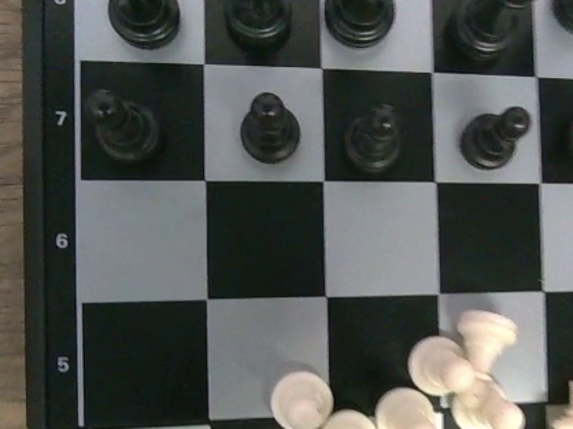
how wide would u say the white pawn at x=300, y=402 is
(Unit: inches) 0.6 inches
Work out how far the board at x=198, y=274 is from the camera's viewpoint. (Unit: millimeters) 142 millimeters
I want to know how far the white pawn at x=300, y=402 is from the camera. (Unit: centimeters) 13.9 centimeters
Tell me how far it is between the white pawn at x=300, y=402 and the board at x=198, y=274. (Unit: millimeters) 43 millimeters
